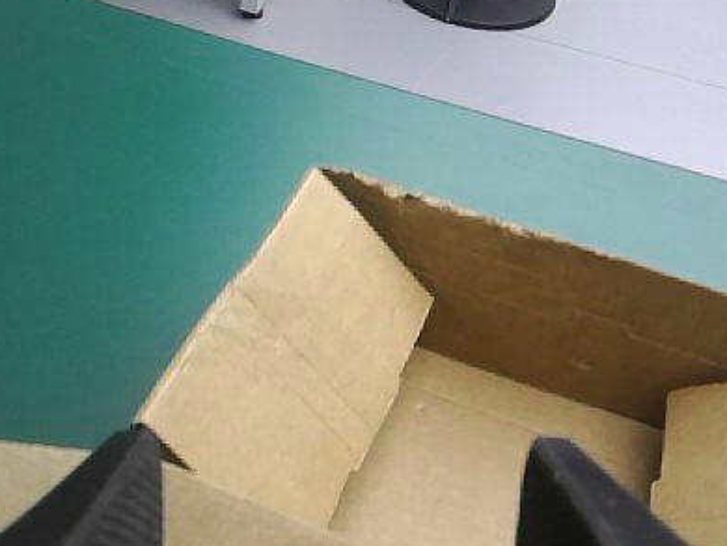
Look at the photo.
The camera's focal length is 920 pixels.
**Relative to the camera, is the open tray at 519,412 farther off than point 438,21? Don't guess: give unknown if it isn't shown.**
No

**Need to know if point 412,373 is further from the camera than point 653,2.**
No

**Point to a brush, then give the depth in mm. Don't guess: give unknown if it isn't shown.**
unknown

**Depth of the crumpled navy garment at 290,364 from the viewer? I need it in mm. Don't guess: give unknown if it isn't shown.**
unknown

